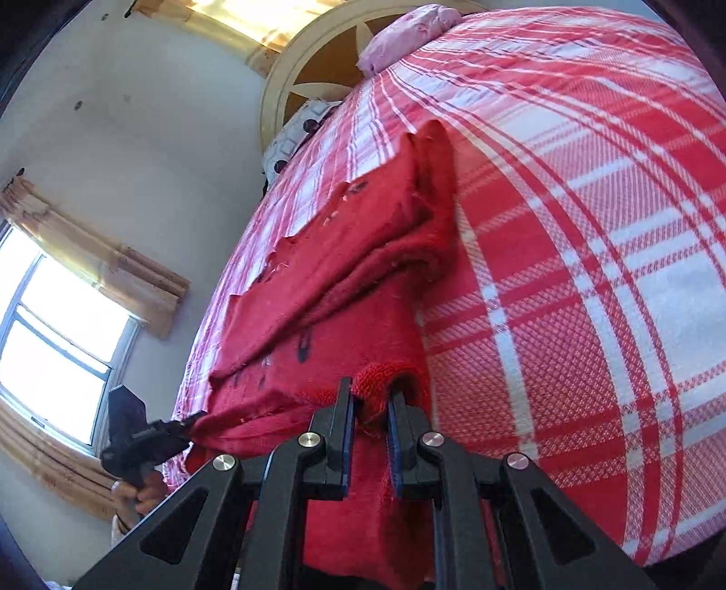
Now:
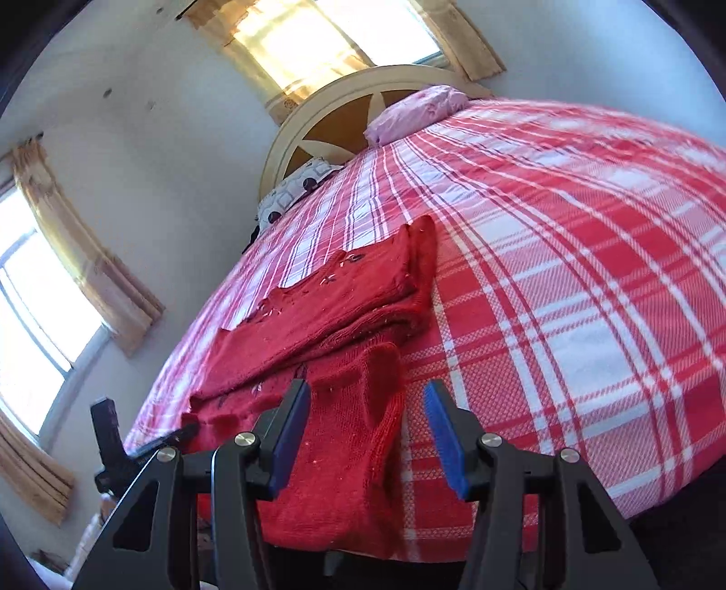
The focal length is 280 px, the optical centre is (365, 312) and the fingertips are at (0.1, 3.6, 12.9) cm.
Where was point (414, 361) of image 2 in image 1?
[441, 319]
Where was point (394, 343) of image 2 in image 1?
[405, 297]
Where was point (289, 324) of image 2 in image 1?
[290, 280]
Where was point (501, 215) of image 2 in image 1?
[530, 109]
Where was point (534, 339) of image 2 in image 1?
[617, 281]
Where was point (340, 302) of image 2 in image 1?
[340, 244]
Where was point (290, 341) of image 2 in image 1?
[292, 302]
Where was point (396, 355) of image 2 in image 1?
[412, 312]
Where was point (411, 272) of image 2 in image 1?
[421, 190]
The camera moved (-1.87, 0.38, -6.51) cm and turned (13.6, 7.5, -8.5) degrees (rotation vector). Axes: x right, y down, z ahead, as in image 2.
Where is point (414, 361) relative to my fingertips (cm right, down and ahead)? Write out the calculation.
Same point in image 1: (441, 319)
Lens distortion: small
Corrected for the turn = (441, 319) rotated by (-13.6, -7.5, 8.5) degrees = (398, 395)
Parallax in y = 395 - 361 = 34 px
Pixels from centre = 395 - 312 = 83 px
Depth = (focal length * move down - pixels from centre * move ahead) / parallax = (280 * 0.38 - 83 * (-6.51)) / 34 = (106.4 - (-540.33)) / 34 = 646.73 / 34 = 19.0 cm
Right of the camera = (x - centre x) * depth / focal length = (414 - 365) * 19.0 / 280 = 3.3 cm
Down from the camera = (y - centre y) * depth / focal length = (361 - 312) * 19.0 / 280 = 3.3 cm
Offset = (right, down, depth) - fingertips = (3.3, 3.3, 19.0) - (0.1, 3.6, 12.9) = (3.2, -0.3, 6.1) cm
Is that point where the fingertips would close? no
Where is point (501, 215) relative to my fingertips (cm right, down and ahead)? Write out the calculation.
Same point in image 1: (530, 109)
Lens distortion: too large to triangulate
Depth: about 25.6 cm
Right of the camera: about 14.3 cm
Down from the camera: about -10.3 cm
Offset = (right, down, depth) - fingertips = (14.3, -10.3, 25.6) - (0.1, 3.6, 12.9) = (14.2, -13.9, 12.7) cm
Is that point where the fingertips would close? no
